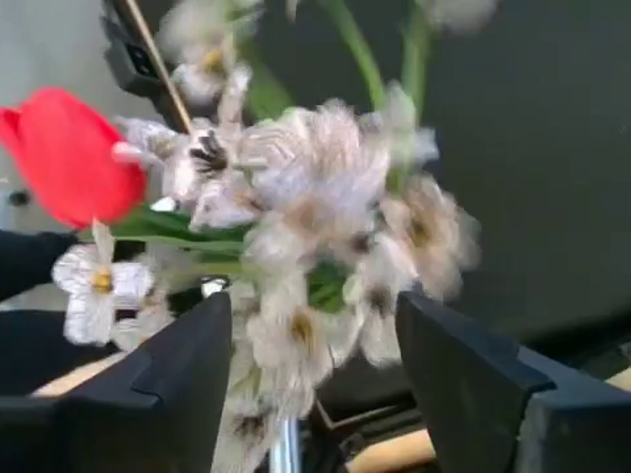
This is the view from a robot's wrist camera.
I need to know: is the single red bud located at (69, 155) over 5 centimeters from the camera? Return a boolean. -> true
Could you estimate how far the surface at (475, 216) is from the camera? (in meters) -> The surface at (475, 216) sits about 0.378 meters away.
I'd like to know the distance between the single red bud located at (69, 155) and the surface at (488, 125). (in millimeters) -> Looks like 339 millimeters.
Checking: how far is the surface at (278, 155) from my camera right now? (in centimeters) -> Maybe 14.1 centimeters.
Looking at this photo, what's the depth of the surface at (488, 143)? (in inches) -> 14.7 inches, roughly.
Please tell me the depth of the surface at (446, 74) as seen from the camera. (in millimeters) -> Roughly 379 millimeters.
